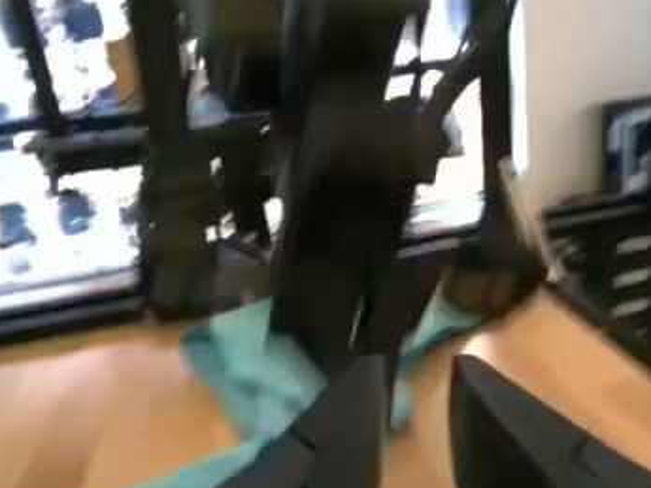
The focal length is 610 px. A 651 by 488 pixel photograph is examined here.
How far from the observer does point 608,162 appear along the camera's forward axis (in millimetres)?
3199

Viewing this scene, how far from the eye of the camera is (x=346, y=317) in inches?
10.45

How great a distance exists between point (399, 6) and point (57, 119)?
3.234 feet

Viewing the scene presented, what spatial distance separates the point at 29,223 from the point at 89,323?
2.639 m

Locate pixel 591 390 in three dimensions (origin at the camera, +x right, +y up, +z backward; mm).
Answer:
(198, -109, -436)

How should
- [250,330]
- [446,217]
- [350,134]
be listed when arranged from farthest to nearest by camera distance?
[446,217] → [250,330] → [350,134]

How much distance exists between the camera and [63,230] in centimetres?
306.3

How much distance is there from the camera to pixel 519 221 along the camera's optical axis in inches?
26.00

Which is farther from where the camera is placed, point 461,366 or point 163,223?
point 163,223

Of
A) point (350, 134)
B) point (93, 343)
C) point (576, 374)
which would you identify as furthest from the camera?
point (93, 343)

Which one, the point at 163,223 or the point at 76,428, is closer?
the point at 76,428

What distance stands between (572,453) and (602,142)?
3.467m

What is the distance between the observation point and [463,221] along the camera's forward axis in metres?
0.762

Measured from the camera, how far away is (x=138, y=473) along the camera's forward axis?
42.7 cm

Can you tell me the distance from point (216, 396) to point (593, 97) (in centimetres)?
310.0

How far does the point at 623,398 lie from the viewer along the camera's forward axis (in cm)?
42.3

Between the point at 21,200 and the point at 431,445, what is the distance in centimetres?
312.5

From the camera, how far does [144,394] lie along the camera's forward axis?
531 mm

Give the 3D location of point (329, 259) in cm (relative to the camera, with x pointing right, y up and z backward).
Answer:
(0.2, -0.7, -26.6)

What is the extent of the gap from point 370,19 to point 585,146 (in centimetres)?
321.8

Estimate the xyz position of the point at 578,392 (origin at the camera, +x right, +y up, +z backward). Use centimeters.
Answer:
(18.9, -11.1, -43.8)

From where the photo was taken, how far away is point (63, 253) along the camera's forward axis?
121.65 inches

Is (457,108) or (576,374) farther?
(457,108)
